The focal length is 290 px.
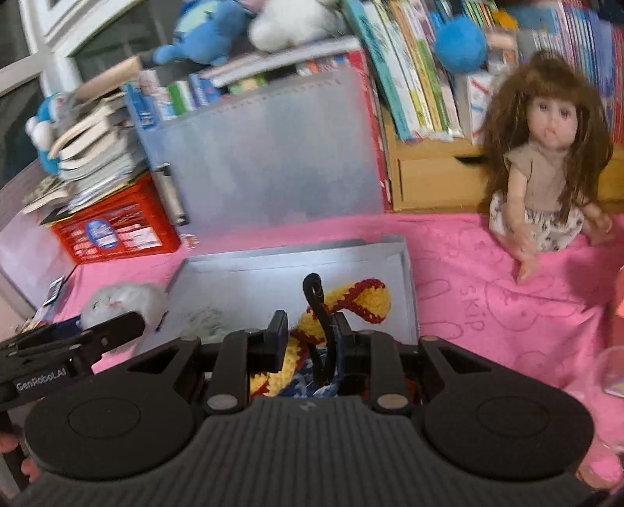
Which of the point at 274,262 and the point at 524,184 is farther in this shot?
the point at 274,262

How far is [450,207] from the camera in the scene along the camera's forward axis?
383mm

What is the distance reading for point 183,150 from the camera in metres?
0.37

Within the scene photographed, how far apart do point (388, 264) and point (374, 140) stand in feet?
0.51

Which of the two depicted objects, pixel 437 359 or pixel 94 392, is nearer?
pixel 94 392

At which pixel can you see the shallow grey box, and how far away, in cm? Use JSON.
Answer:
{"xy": [407, 273], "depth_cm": 28.8}

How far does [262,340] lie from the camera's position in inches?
3.76

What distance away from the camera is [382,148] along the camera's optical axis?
0.35 m

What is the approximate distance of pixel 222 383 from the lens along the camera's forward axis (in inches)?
2.48

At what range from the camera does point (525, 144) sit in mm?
257

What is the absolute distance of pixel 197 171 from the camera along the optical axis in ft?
1.28

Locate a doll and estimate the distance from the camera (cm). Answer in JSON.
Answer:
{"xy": [546, 156], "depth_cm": 23.9}

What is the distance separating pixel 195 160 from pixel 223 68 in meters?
0.14

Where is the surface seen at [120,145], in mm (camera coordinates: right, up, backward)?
(-290, 162, -350)

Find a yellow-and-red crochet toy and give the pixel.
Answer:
(351, 300)

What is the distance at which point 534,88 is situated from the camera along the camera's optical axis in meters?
0.21

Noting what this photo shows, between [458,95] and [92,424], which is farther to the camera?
[458,95]

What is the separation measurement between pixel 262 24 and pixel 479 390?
46.4 centimetres

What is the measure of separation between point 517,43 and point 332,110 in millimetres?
287

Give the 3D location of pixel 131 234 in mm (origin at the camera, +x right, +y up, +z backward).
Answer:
(-341, 35, -476)
